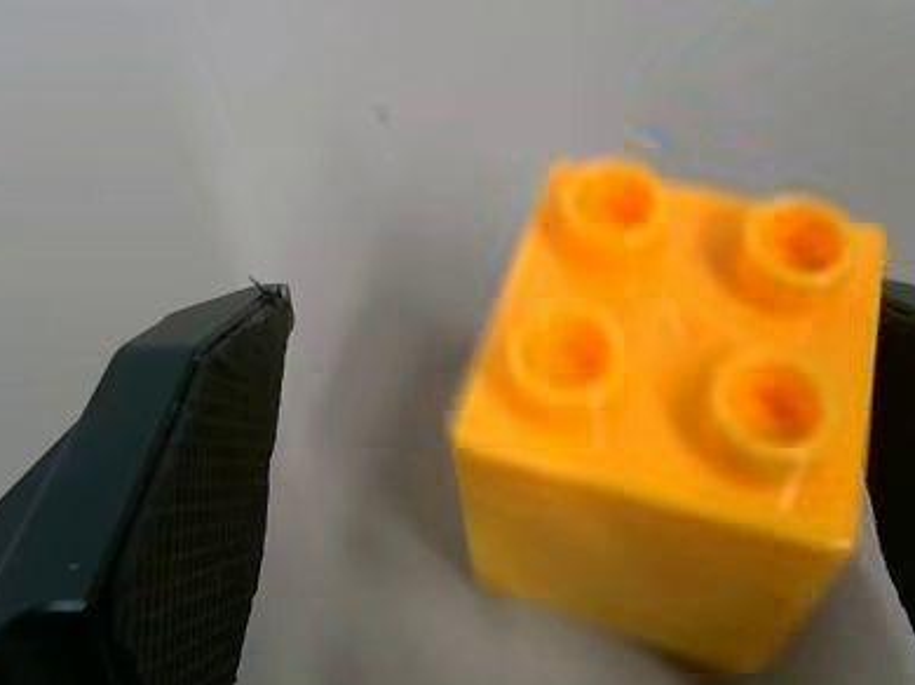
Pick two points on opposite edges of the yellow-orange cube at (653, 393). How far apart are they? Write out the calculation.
Real size ≈ 3.1 cm
Opposite edges: (487, 334), (864, 469)
Size in the image = sqrt((864 - 487)^2 + (469 - 334)^2) = 400 px
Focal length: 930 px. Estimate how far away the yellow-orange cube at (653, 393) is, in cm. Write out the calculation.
Depth = focal length * real size / size in the image = 930 * 3.1 / 400 = 7.2 cm
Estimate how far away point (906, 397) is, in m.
0.085
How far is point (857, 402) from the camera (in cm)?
7.3
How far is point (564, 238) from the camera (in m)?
0.083
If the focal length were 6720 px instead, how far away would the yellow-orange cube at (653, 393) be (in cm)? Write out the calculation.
Depth = focal length * real size / size in the image = 6720 * 3.1 / 400 = 52.1 cm
